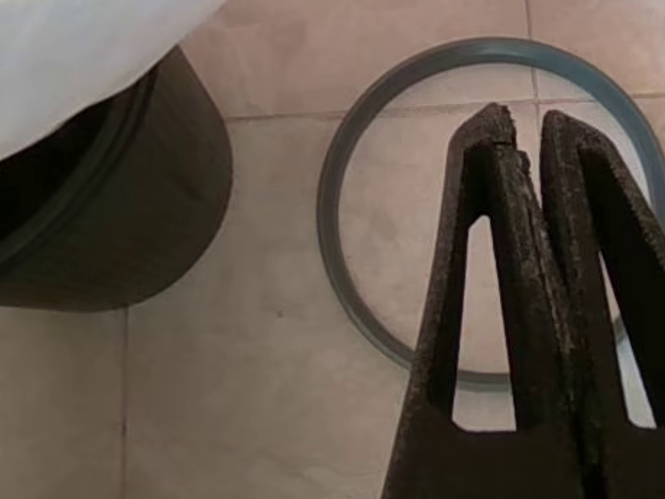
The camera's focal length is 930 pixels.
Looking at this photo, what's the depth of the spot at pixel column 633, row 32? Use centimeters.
around 67 centimeters
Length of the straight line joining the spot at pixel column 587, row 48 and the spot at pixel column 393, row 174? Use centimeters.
around 17 centimeters
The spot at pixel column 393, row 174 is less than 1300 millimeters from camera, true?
yes
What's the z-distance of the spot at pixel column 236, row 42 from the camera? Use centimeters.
around 70 centimeters
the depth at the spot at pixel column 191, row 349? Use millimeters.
around 676 millimeters
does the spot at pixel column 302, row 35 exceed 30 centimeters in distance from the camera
yes
